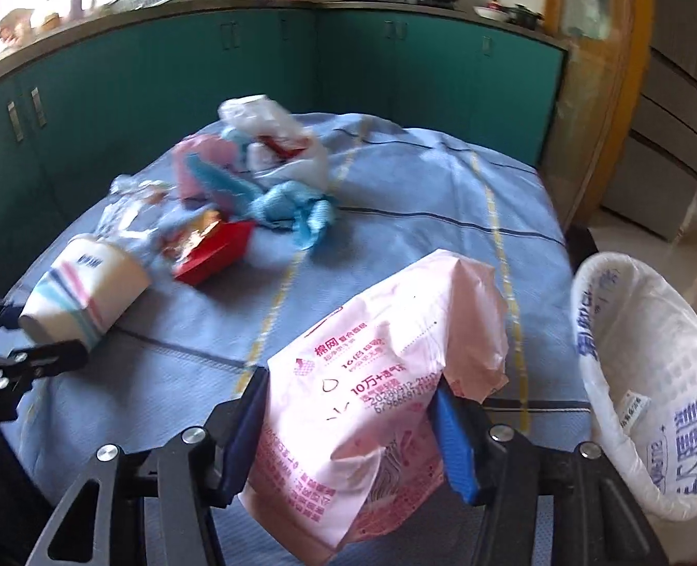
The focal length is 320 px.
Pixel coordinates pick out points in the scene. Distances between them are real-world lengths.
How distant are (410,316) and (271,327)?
4.21 inches

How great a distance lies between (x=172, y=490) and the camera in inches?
1.96

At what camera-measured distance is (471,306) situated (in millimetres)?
116

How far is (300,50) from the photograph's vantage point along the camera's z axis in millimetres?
1244

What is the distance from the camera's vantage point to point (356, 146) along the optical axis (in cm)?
37.7

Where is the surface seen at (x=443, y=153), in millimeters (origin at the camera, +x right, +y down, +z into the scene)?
(117, -162, 361)

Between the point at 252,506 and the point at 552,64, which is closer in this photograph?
the point at 252,506

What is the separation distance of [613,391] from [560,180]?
1.176 meters

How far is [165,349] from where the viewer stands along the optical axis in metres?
0.173

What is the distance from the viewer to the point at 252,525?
10.8cm

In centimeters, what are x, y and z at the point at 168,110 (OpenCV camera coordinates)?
(-51.3, -49.6, 70.4)

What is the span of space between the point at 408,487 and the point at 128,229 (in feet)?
0.813

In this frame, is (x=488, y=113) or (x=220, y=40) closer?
(x=220, y=40)

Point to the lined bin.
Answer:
(665, 386)

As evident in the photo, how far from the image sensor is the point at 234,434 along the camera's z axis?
0.074 metres

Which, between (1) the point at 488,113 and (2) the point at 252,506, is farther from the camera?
(1) the point at 488,113

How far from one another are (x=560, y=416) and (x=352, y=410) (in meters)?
0.144

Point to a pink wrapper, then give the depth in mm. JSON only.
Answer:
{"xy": [370, 397], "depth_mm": 86}

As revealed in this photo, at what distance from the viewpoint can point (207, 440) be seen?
69 millimetres
